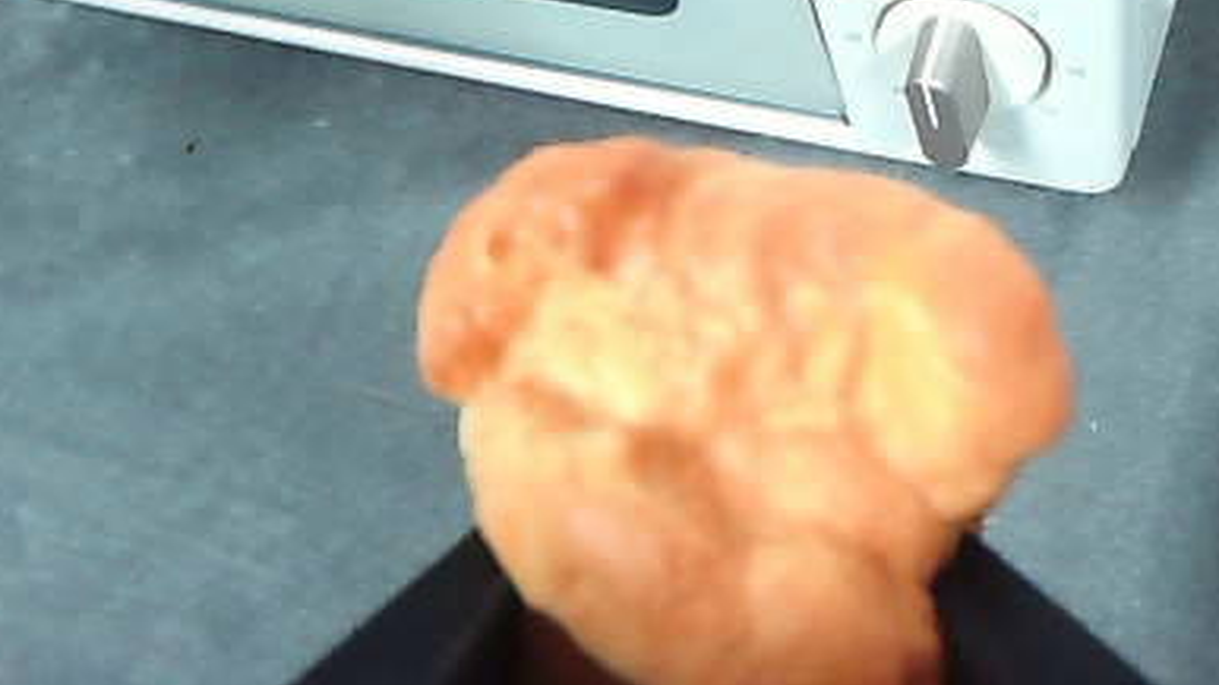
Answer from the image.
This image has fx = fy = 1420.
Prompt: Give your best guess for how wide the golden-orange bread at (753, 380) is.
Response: The golden-orange bread at (753, 380) is roughly 4 centimeters across.

